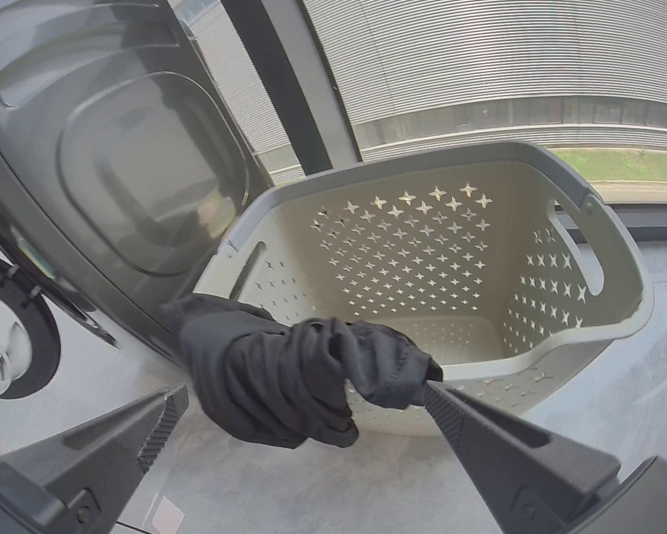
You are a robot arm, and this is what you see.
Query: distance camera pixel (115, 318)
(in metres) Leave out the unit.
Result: 0.222
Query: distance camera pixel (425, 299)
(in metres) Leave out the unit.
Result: 0.458
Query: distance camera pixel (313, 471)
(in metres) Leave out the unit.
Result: 0.384
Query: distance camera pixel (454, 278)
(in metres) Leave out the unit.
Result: 0.408
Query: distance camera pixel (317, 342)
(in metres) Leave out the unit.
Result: 0.173
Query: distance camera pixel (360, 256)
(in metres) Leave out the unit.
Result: 0.423
